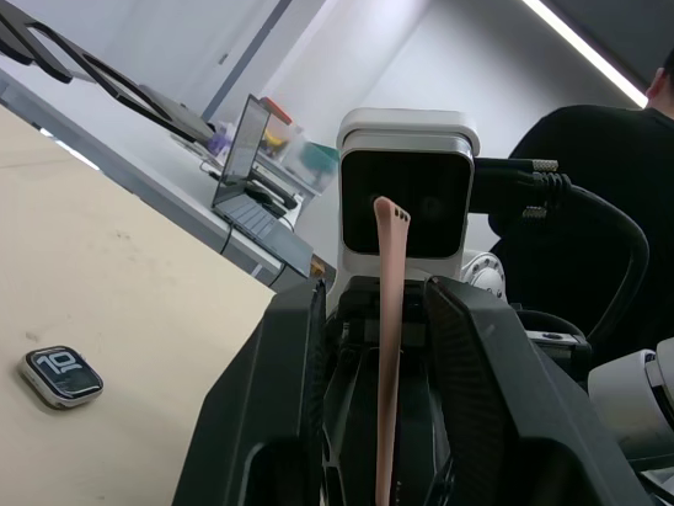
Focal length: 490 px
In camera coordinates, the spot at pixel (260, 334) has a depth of 7 cm.
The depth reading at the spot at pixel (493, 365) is 6 cm.
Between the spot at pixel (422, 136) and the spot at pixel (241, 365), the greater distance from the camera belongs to the spot at pixel (422, 136).
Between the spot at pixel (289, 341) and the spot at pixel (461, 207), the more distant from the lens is the spot at pixel (461, 207).
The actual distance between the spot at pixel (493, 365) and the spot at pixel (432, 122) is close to 10 cm.
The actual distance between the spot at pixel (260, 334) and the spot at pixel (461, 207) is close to 10 cm.
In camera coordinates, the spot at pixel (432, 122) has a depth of 15 cm.
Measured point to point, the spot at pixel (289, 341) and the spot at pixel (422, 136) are 10 cm apart.
